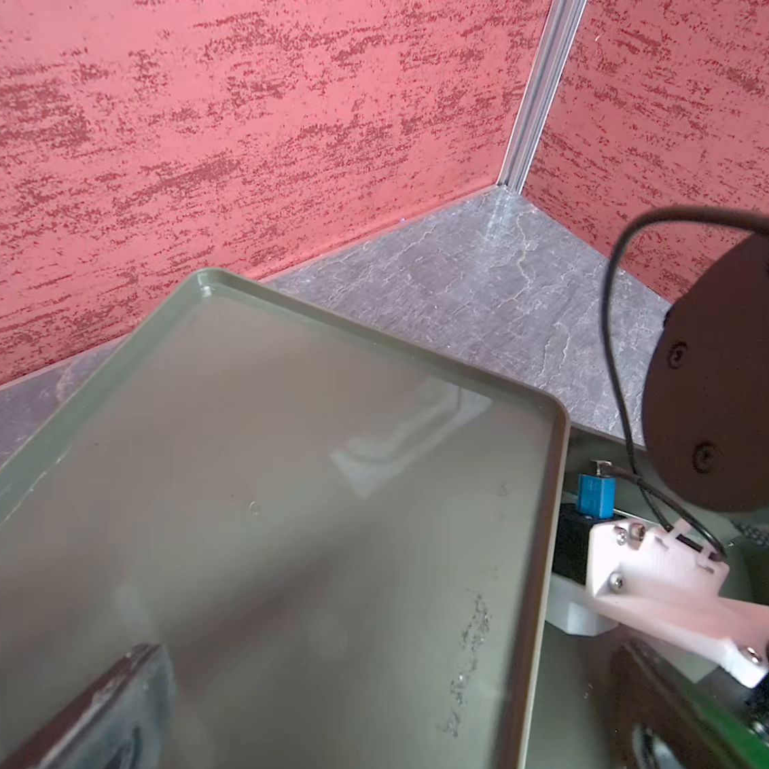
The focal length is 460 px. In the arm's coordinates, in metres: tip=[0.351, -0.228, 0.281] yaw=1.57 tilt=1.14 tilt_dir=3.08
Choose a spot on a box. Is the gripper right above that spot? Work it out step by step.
Box: pixel (236, 459)
Spot straight below the gripper: (363, 707)
Error right in the picture ≈ -0.054 m
Error up in the picture ≈ 0.080 m
Picture right, in the arm's axes = (cos(yaw), sin(yaw)) = (cos(1.57), sin(1.57)) = (0.001, 1.000)
Picture up, in the arm's axes = (-sin(yaw), cos(yaw)) = (-1.000, 0.001)
Move = error right × picture right + error up × picture up = -0.054 × (0.001, 1.000) + 0.080 × (-1.000, 0.001) = (-0.080, -0.054) m
Goal = tip + move = (0.351, -0.228) + (-0.080, -0.054) = (0.271, -0.282) m
Length of the move = √((-0.080)² + (-0.054)²) = 0.097 m
Lined up (within 0.02 m)? 0.097 ≥ 0.02, so no
